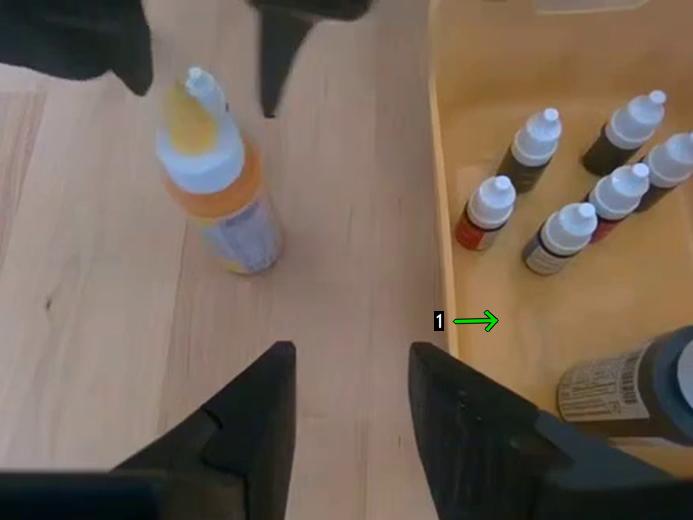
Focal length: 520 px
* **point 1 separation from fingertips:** 141 millimeters
